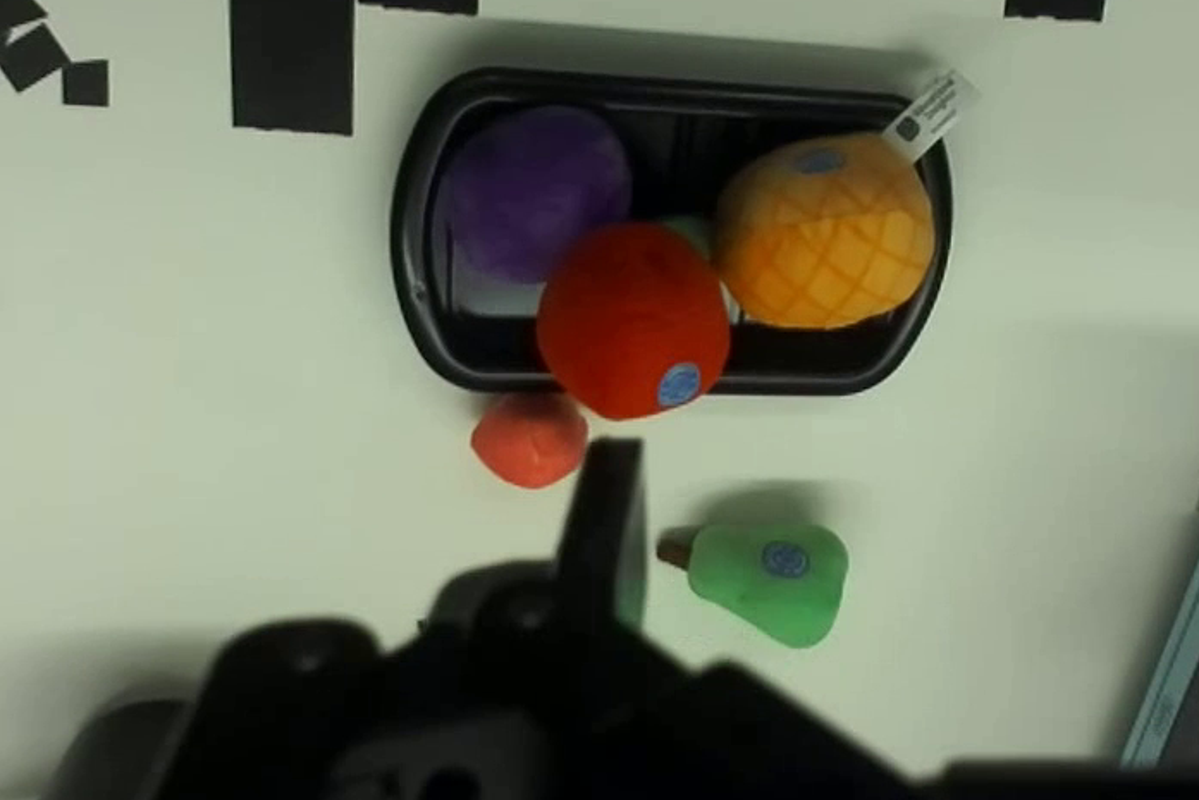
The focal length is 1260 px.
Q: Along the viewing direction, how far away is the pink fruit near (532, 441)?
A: Maybe 58.7 cm.
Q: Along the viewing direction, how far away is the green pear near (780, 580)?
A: Maybe 64.1 cm.
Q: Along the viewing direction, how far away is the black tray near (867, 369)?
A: Maybe 63.0 cm.
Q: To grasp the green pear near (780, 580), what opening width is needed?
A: Maybe 8.2 cm.
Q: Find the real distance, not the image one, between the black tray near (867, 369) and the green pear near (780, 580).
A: Close to 11.7 cm.
